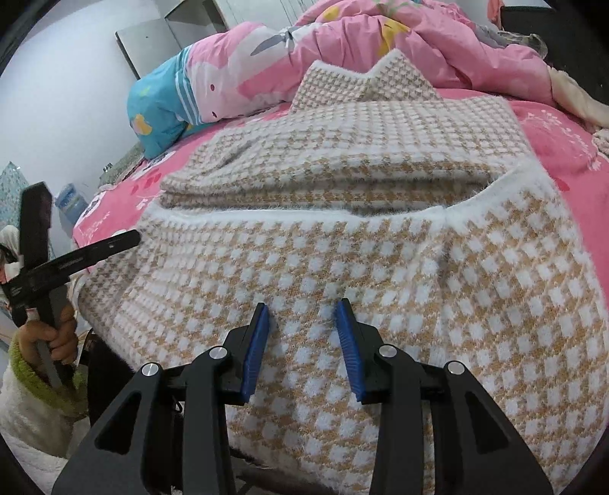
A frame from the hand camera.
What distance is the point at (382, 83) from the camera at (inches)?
9.7 in

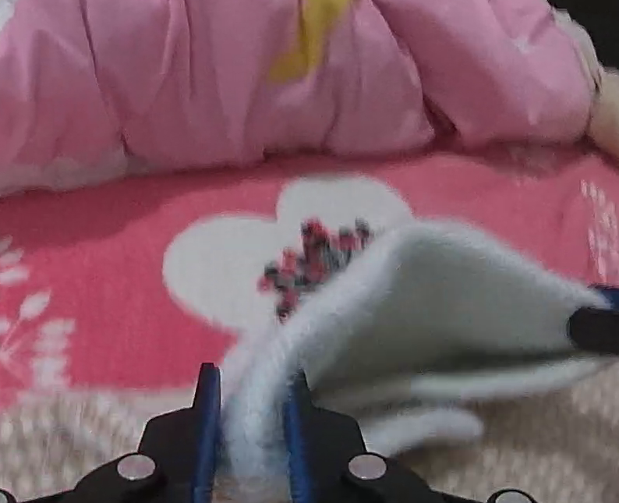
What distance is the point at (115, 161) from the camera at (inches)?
12.9 in

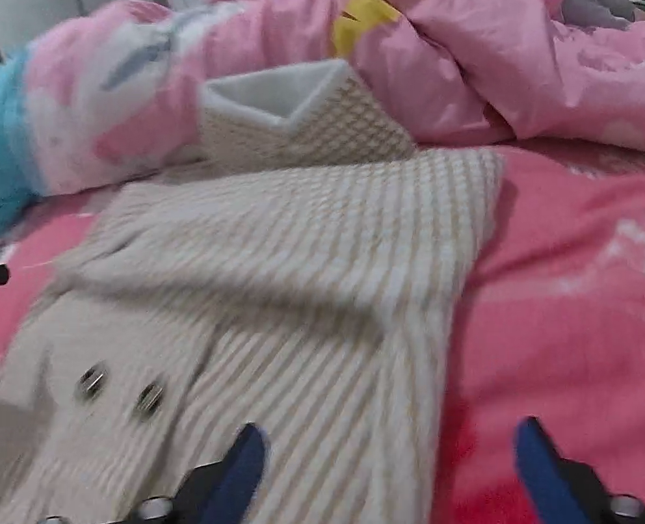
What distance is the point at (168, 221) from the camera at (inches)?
14.2 in

